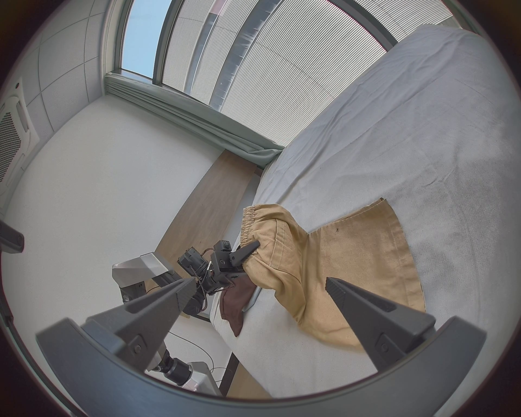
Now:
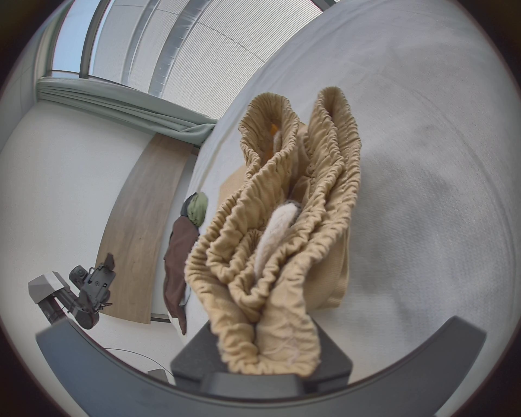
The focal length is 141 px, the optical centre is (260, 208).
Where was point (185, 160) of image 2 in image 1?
[249, 179]
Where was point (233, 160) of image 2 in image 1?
[318, 203]
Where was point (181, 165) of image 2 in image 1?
[246, 183]
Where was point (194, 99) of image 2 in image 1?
[264, 124]
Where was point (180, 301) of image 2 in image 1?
[242, 307]
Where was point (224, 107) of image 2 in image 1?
[289, 134]
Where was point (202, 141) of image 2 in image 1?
[266, 164]
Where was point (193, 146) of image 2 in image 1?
[257, 167]
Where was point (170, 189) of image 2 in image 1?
[233, 203]
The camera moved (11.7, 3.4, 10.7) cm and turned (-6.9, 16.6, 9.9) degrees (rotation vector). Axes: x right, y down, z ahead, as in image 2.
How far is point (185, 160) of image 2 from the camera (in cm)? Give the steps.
In image 1: (249, 179)
Lens distortion: too large to triangulate
Depth ≈ 113.4 cm
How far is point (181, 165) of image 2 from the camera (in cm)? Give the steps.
In image 1: (246, 183)
Lens distortion: too large to triangulate
Depth ≈ 109.5 cm
